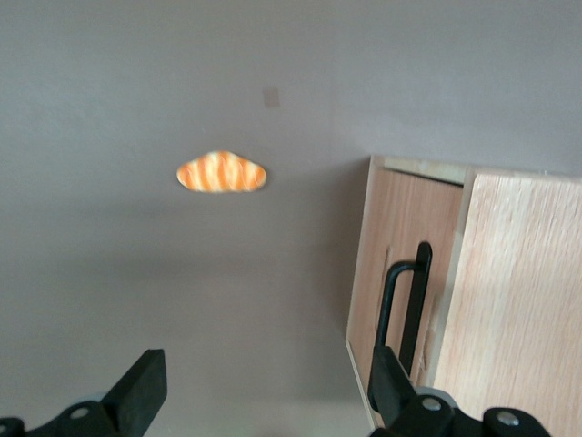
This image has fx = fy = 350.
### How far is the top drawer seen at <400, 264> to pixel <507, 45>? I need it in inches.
17.5

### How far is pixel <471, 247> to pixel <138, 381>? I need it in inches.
9.4

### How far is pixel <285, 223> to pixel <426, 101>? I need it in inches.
11.8

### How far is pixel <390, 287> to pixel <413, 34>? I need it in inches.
16.3

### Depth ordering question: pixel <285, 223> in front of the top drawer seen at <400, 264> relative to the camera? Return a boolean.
false

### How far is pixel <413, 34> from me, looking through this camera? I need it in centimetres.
53.8

